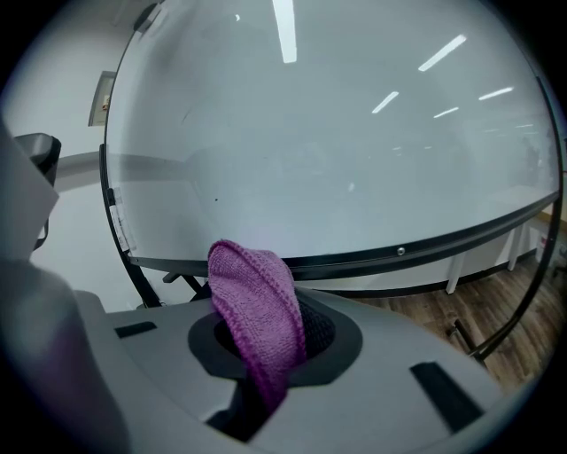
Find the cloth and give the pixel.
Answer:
(256,310)

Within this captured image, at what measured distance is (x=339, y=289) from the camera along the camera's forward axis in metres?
0.88

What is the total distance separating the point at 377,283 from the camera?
2.506 feet

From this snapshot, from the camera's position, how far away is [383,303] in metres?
0.72
